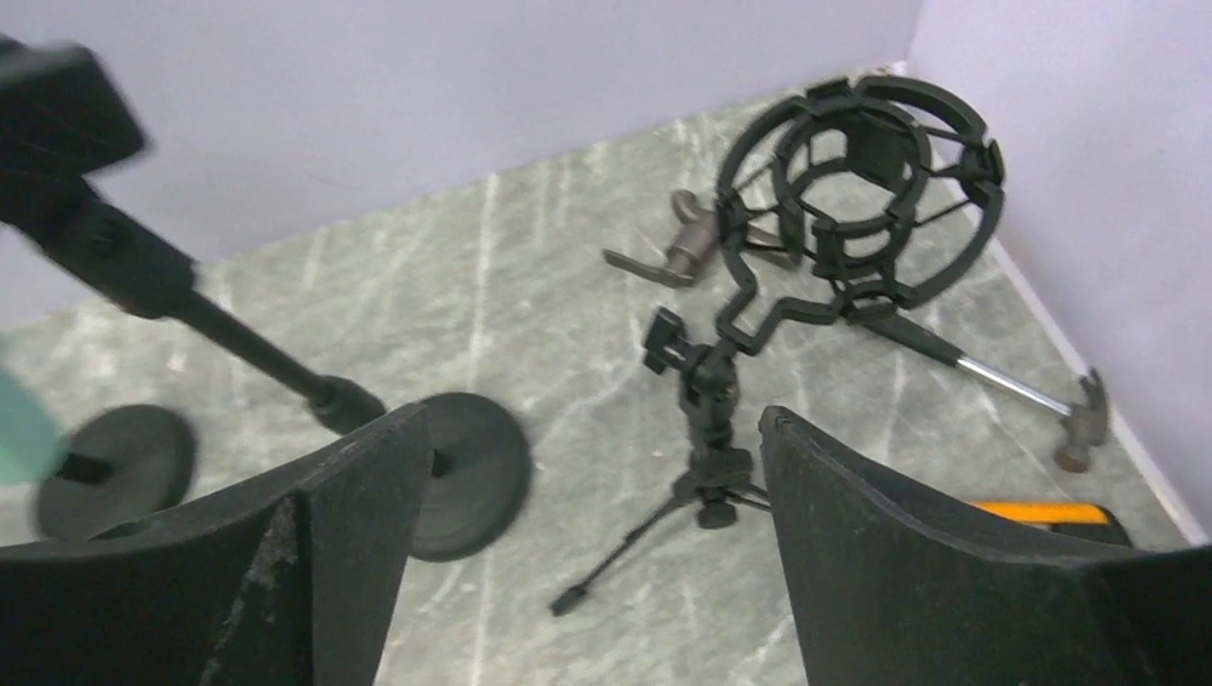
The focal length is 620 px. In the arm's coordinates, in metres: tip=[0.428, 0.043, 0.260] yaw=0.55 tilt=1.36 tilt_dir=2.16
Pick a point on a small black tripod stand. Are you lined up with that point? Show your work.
Small black tripod stand: pixel (709, 478)
Spot straight below the gripper: (673, 567)
Offset right in the picture ≈ 0.025 m
Offset up in the picture ≈ 0.013 m
Picture right, in the arm's axes = (cos(yaw), sin(yaw)) = (cos(0.55), sin(0.55)) = (0.853, 0.523)
Picture up, in the arm's axes = (-sin(yaw), cos(yaw)) = (-0.523, 0.853)
Move = offset right × picture right + offset up × picture up = 0.025 × (0.853, 0.523) + 0.013 × (-0.523, 0.853) = (0.015, 0.024) m
Goal = tip + move = (0.428, 0.043) + (0.015, 0.024) = (0.443, 0.067) m
Length of the move = √(0.015² + 0.024²) = 0.028 m
Lined up (within 0.02 m)? 0.028 ≥ 0.02, so no
